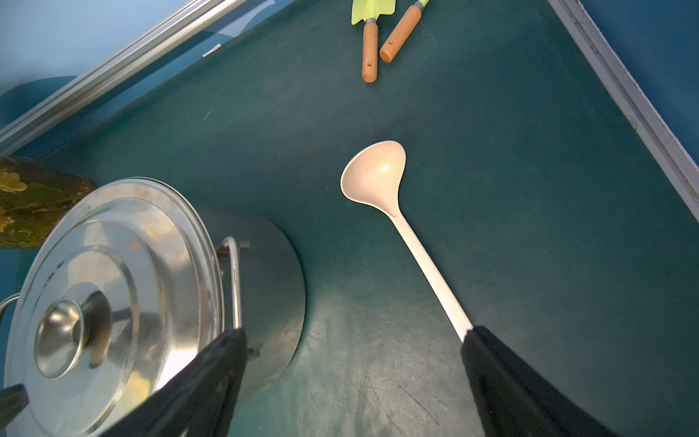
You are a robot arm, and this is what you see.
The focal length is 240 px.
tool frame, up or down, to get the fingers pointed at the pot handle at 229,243 down
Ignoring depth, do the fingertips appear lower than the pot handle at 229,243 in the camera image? yep
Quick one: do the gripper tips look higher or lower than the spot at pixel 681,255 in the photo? lower
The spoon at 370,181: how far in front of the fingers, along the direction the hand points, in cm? 24.6 centimetres
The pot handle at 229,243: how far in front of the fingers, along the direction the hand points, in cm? 12.7 centimetres
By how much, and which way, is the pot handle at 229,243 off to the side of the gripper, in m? left 0.117 metres
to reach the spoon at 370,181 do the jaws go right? yep
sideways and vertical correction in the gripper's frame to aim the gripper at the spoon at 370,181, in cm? right 2.1 centimetres, then down 2.6 centimetres
